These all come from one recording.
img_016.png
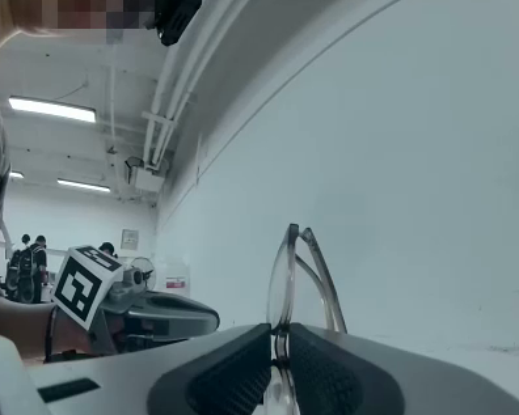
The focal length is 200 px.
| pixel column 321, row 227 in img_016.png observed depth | 589 mm |
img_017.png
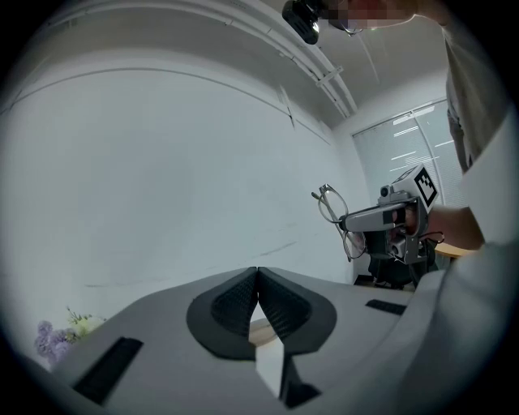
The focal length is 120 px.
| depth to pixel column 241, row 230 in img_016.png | 1013 mm |
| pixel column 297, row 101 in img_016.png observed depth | 829 mm |
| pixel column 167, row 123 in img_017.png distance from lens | 390 mm |
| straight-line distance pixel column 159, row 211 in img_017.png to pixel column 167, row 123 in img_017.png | 381 mm |
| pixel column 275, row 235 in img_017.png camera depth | 630 mm |
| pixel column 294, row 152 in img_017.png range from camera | 898 mm |
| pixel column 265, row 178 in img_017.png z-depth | 661 mm |
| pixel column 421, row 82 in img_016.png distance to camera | 385 mm |
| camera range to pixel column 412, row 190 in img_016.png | 381 mm |
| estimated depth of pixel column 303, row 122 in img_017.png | 1158 mm |
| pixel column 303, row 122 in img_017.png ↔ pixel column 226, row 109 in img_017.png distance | 965 mm |
